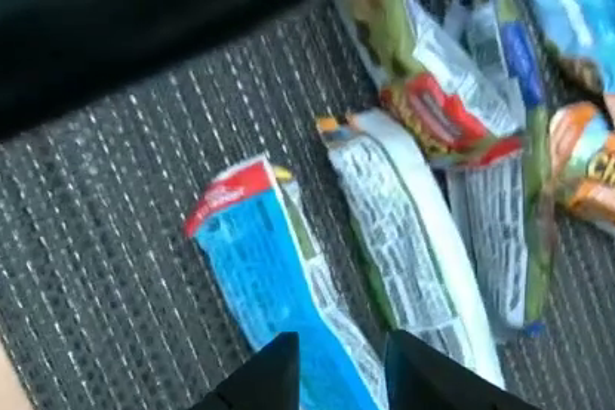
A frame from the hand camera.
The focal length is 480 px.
**Does the gripper's pointing line miss the blue granola bar @ 286,320 by more than 9 mm? Yes or no?**
Yes.

**The blue granola bar @ 286,320 is the destination. Which way should the silvery bar @ 408,243 be pushed: left or right?**
left

**In the wrist camera image, which vertical direction is the blue granola bar @ 286,320 from the silvery bar @ 408,243? Reply with down or up.**
down

**Can you tell me whether moving the gripper 38 mm forward would bring its fingertips beyond the silvery bar @ 408,243? Yes or no?**
No.

